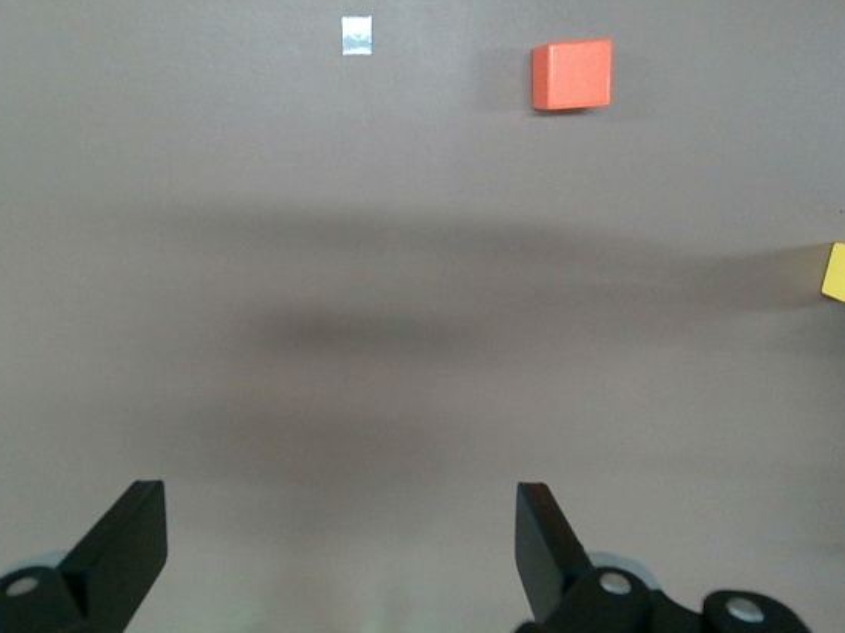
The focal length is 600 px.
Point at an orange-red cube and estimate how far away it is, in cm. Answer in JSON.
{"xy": [570, 71], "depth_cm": 46.1}
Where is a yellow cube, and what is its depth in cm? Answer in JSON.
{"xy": [844, 283], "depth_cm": 53.8}
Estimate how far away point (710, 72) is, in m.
0.505
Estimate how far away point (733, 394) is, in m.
0.589
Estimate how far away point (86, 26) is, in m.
0.485
